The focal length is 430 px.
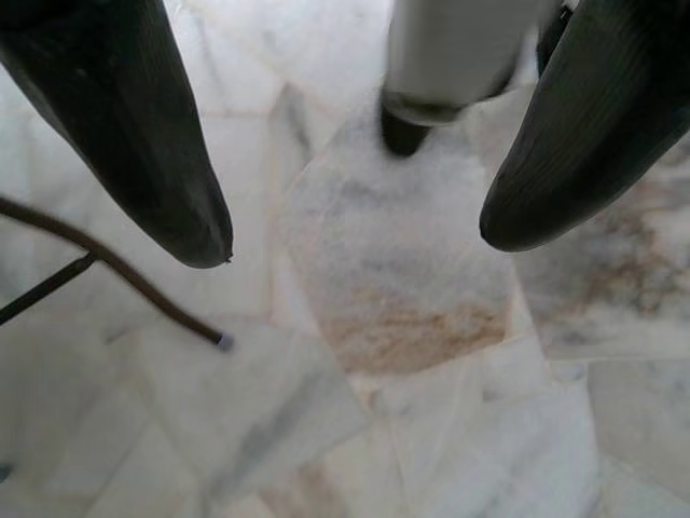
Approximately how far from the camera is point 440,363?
26.51 inches

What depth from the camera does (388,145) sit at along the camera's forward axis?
2.085 ft

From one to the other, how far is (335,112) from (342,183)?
0.10 meters

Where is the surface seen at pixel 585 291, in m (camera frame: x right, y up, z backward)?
(0.368, -0.044, -0.651)

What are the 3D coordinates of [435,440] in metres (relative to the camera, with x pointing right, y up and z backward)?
(0.144, -0.287, -0.687)

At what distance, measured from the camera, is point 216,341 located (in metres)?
0.66

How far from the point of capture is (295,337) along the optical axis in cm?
67.8

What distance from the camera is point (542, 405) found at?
2.205 ft

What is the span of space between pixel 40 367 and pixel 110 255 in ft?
1.60

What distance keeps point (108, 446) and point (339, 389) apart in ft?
1.66

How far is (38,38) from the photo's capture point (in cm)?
8.5

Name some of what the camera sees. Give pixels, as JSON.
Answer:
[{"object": "thin dark bent rod", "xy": [134, 277]}]

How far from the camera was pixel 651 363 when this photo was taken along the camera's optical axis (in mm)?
656

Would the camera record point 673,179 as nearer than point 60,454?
Yes

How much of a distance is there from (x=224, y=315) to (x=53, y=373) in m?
0.45

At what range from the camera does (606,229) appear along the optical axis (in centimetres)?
64.0
